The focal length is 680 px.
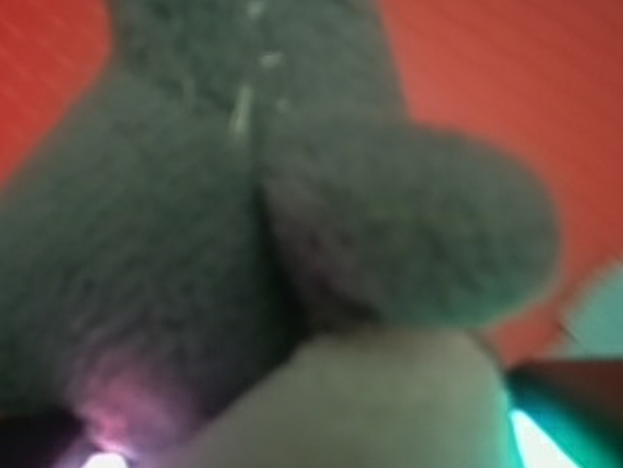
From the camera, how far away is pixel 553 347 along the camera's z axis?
0.609 ft

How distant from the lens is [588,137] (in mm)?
188

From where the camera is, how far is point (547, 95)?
188mm

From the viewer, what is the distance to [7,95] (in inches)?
6.89

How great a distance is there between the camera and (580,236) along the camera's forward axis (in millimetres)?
187
